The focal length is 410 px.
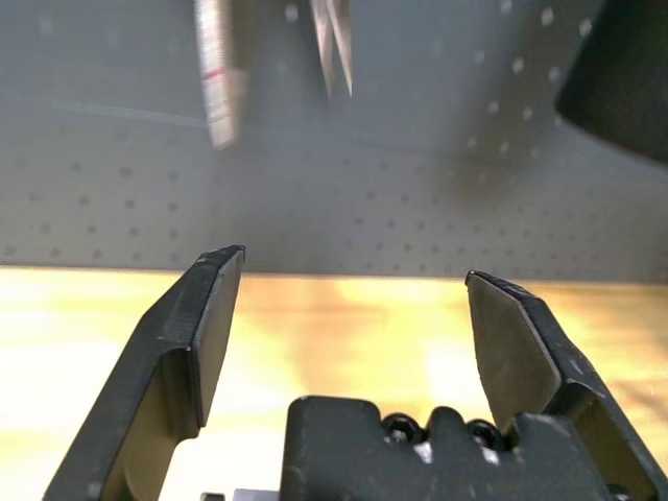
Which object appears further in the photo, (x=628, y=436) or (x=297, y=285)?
(x=297, y=285)

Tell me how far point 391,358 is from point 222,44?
224 mm

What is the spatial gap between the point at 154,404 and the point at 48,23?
0.553 ft

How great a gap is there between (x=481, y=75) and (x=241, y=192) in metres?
0.149

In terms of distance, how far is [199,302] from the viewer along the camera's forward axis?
8.7 centimetres

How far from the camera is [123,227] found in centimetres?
24.5

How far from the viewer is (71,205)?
0.226m

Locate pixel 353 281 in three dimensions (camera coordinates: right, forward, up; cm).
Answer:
(1.8, 33.6, -2.2)

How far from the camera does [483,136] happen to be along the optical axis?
0.249 meters

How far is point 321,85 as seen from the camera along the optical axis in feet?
0.667

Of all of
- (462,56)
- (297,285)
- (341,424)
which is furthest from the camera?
(297,285)

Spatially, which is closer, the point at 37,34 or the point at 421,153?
the point at 37,34

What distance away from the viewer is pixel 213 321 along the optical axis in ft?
0.299

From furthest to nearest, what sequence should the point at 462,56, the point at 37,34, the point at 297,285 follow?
1. the point at 297,285
2. the point at 462,56
3. the point at 37,34

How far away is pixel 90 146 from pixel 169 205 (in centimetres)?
5.1

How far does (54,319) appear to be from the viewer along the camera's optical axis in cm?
26.8

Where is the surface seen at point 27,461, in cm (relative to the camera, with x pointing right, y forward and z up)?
(-15.9, 21.5, -10.9)

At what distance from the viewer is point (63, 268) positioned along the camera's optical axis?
262mm

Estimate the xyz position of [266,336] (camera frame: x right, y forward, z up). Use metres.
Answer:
(-0.046, 0.290, -0.058)

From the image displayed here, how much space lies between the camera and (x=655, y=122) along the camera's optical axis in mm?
117

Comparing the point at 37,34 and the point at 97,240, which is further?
the point at 97,240

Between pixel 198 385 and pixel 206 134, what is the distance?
0.528ft

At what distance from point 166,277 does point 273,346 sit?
90mm
